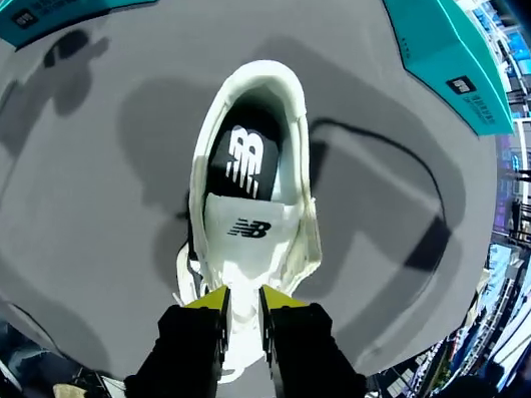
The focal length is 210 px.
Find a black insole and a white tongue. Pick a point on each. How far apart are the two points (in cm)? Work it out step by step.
Black insole: at (245, 149), depth ≈ 17.4 cm
White tongue: at (250, 234), depth ≈ 12.8 cm
Gap in the image plane ≈ 6.5 cm
Depth gap = 17.4 - 12.8 = 4.6 cm
Distance = sqrt(gap in the image plane^2 + depth gap^2) = sqrt(6.5^2 + 4.6^2) = 8.0 cm
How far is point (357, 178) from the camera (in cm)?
23.7
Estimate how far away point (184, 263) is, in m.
0.204
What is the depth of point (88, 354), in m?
0.222
